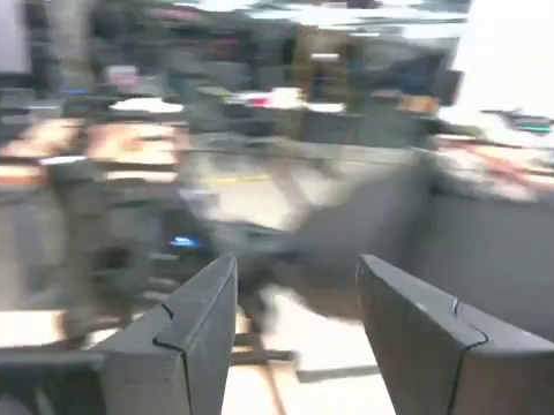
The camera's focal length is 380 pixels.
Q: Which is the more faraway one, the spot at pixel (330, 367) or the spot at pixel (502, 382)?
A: The spot at pixel (330, 367)
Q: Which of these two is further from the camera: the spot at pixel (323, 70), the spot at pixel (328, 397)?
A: The spot at pixel (323, 70)
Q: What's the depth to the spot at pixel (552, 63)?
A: 346.1 cm
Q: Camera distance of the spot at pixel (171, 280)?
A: 32.3 cm
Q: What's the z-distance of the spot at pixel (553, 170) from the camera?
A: 304.2 cm
